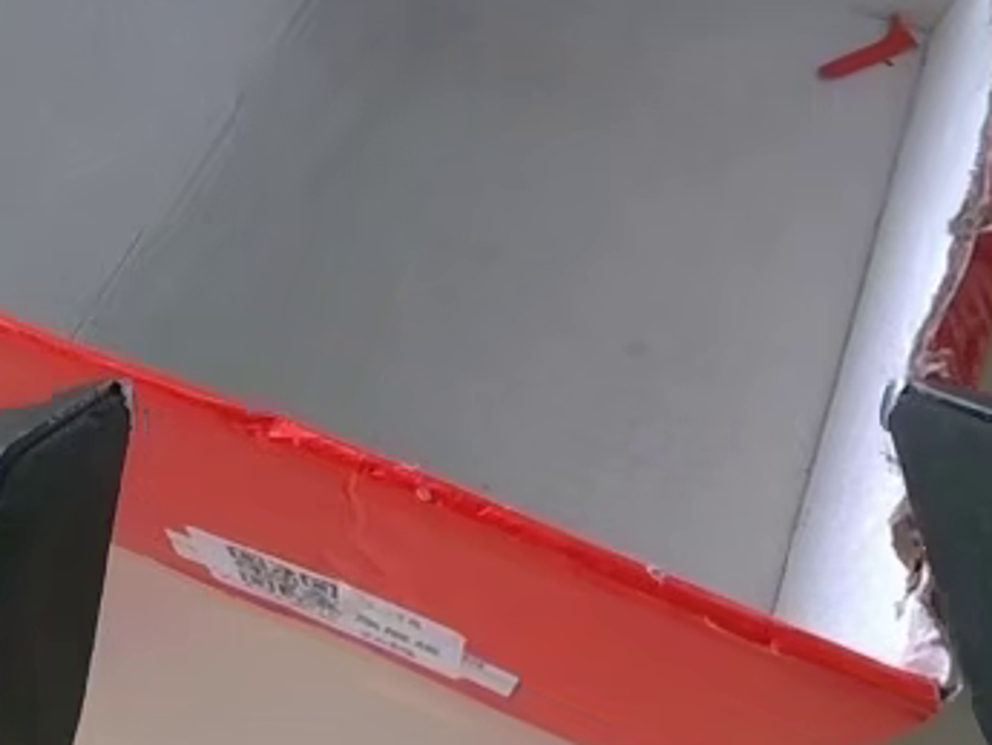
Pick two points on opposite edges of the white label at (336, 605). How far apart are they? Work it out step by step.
Physical span ≈ 5.9 cm
Edge pixels: (170, 536), (515, 679)
Span in the image = √((515 − 170)² + (679 − 536)²) = 373 px
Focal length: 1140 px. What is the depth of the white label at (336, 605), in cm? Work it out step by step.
Depth = focal length × physical span ÷ span in the image = 1140 × 5.9 ÷ 373 = 18.0 cm
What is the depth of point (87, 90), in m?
0.184
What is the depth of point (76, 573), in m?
0.087
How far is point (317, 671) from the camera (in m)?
0.192
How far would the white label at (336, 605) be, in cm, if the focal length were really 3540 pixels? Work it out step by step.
Depth = focal length × physical span ÷ span in the image = 3540 × 5.9 ÷ 373 = 56.0 cm
